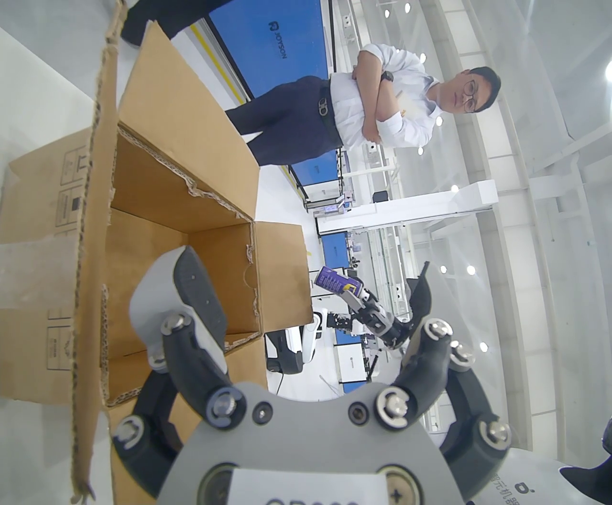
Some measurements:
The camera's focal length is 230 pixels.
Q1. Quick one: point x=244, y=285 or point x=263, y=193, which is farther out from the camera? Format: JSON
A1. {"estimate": "point x=263, y=193"}

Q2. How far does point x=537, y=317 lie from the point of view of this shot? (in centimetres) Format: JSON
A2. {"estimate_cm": 385.2}

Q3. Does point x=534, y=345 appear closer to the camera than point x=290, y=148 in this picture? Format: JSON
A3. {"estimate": false}

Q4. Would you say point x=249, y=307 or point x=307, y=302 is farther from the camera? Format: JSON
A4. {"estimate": "point x=307, y=302"}

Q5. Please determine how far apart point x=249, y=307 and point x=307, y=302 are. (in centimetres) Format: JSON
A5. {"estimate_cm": 13.6}

